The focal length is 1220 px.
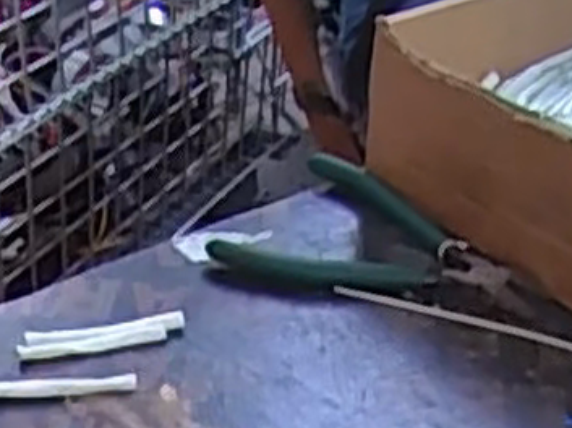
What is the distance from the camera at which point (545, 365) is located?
0.516m

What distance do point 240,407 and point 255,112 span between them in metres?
1.129

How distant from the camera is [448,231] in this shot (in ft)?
1.944

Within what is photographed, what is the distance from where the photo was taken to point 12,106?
3.880 ft

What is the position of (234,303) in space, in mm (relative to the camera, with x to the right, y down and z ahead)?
(-23, 40, 545)

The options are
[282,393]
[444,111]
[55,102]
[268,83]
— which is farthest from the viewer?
[268,83]

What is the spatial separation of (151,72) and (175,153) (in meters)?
0.127

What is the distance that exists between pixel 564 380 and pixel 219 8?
981mm

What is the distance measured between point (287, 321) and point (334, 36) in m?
0.676

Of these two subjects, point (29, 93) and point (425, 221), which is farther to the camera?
point (29, 93)

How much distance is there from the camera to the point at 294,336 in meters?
0.525

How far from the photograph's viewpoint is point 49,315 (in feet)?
1.733

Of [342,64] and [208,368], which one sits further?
[342,64]

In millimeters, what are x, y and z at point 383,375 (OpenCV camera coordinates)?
(40, 67, 504)

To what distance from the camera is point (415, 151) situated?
598mm

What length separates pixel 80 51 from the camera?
48.08 inches

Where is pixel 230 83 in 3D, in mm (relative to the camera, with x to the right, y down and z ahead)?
(-67, -159, 1497)

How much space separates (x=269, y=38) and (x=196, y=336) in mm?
1000

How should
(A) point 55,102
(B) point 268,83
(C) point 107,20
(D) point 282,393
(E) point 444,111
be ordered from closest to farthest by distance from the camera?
(D) point 282,393, (E) point 444,111, (A) point 55,102, (C) point 107,20, (B) point 268,83

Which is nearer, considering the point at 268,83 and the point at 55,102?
the point at 55,102

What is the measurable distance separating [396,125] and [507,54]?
99 mm

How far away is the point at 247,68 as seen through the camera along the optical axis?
59.91 inches

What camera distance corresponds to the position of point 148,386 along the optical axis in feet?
1.610
